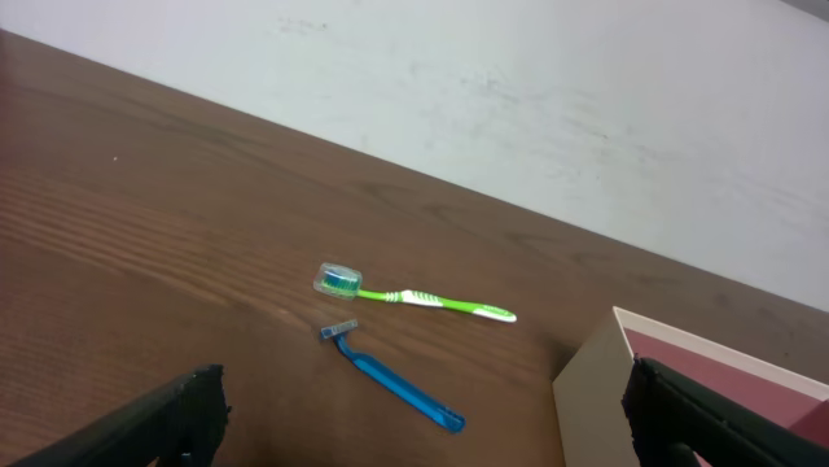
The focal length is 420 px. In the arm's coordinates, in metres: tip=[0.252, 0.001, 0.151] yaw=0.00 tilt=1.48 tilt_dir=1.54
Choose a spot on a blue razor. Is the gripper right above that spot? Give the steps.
Blue razor: pixel (394, 380)
Where the gripper would land: below the image
Offset right in the image ≈ 0.041 m
Offset up in the image ≈ 0.131 m
Image right, in the arm's axes = (cos(yaw), sin(yaw)) = (cos(0.00), sin(0.00)) = (1.000, 0.000)
Image up, in the arm's axes = (-sin(yaw), cos(yaw)) = (0.000, 1.000)
Move = offset right × image right + offset up × image up = 0.041 × (1.000, 0.000) + 0.131 × (0.000, 1.000) = (0.041, 0.131) m
New position = tip + move = (0.252, 0.001) + (0.041, 0.131) = (0.293, 0.132) m
Length of the move = √(0.041² + 0.131²) = 0.137 m
Lined up (within 0.02 m)? 0.137 ≥ 0.02, so no
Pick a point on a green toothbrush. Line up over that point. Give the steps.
Green toothbrush: pixel (421, 301)
Where the gripper would land: below the image
Offset right in the image ≈ 0.062 m
Offset up in the image ≈ 0.224 m
Image right, in the arm's axes = (cos(yaw), sin(yaw)) = (cos(0.00), sin(0.00)) = (1.000, 0.000)
Image up, in the arm's axes = (-sin(yaw), cos(yaw)) = (0.000, 1.000)
Move = offset right × image right + offset up × image up = 0.062 × (1.000, 0.000) + 0.224 × (0.000, 1.000) = (0.062, 0.224) m
New position = tip + move = (0.252, 0.001) + (0.062, 0.224) = (0.314, 0.225) m
Length of the move = √(0.062² + 0.224²) = 0.232 m
Lined up before the move (within 0.02 m)? 0.232 ≥ 0.02, so no
